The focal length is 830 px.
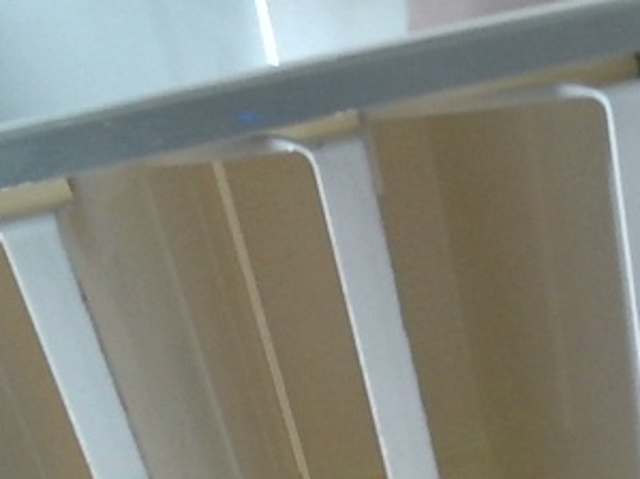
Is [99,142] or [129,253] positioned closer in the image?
[99,142]

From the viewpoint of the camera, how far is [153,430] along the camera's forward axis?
0.212 m

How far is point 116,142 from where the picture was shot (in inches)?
6.91

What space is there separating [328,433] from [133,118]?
1.319ft

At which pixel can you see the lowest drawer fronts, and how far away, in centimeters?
[397, 462], 19.8 centimeters

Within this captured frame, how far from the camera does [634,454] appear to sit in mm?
228

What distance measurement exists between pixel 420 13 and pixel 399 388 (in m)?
0.428

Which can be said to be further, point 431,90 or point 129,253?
point 129,253

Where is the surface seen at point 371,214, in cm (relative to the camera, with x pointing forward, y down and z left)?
(18.6, -0.5, -1.2)

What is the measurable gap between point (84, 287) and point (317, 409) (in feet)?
1.205

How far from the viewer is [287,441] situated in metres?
0.546

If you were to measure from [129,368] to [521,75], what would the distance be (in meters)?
0.114

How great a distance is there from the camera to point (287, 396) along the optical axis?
54.0 centimetres

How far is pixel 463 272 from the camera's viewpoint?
51.4 centimetres

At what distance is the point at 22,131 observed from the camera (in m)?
0.175

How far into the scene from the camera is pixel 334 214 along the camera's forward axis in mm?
185

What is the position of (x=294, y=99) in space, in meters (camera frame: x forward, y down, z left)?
(0.175, -0.028, 0.005)
